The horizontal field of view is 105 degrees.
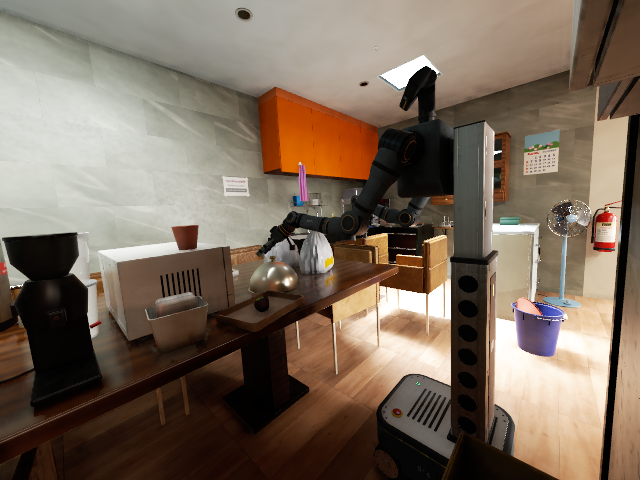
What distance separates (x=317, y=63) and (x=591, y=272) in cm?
364.1

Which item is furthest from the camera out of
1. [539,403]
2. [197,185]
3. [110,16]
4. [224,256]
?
[197,185]

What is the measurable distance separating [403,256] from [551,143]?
215.6 cm

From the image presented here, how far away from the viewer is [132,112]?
2039 mm

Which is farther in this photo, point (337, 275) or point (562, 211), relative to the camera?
point (562, 211)

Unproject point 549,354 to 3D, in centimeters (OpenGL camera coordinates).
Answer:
(163.8, -81.7, -176.5)

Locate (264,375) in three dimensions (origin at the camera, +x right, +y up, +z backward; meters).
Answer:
(-0.316, -0.772, -1.409)

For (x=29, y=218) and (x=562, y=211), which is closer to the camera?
(x=29, y=218)

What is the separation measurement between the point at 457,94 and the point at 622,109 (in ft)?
10.52

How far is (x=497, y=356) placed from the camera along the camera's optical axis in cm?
180.6

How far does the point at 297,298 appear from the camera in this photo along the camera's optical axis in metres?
1.02

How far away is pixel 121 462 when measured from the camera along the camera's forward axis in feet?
3.84

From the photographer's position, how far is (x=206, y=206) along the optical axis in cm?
250.1

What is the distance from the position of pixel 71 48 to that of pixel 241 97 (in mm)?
1342

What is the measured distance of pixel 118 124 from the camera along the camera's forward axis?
6.484 ft

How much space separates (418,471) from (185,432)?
1.16 meters

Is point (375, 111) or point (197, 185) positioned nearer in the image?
point (197, 185)

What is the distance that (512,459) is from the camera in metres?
0.53

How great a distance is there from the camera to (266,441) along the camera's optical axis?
123.6 centimetres

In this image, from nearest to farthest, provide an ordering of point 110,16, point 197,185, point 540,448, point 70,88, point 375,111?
point 540,448 → point 110,16 → point 70,88 → point 197,185 → point 375,111

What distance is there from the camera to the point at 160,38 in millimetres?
1854

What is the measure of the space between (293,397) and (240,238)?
5.846 ft

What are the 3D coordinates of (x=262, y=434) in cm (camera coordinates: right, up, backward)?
(-29.7, -100.4, -127.7)
